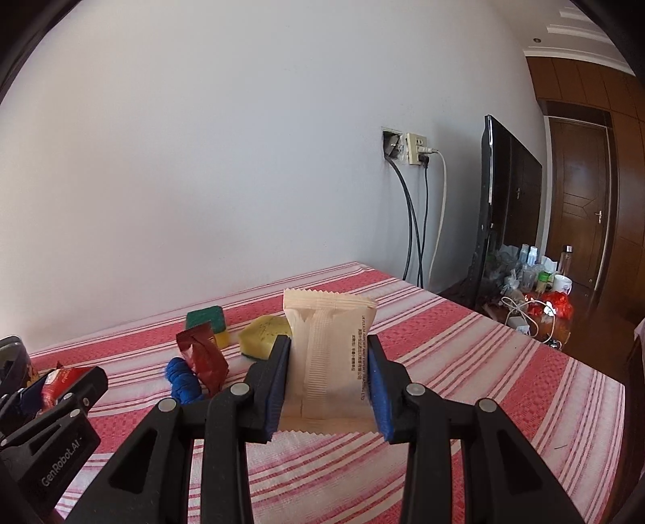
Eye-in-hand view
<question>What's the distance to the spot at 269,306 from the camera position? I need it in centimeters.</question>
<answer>Somewhere near 37.9 cm.</answer>
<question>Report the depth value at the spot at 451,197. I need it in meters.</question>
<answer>I'd say 0.726 m.</answer>
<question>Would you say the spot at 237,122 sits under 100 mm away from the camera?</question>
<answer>no</answer>
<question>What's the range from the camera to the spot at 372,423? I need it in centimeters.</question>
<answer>Around 8.8 cm.</answer>
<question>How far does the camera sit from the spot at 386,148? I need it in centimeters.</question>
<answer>52.6 cm or so.</answer>
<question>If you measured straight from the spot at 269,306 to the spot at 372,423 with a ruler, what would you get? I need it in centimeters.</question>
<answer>Best guess: 30.9 cm.</answer>
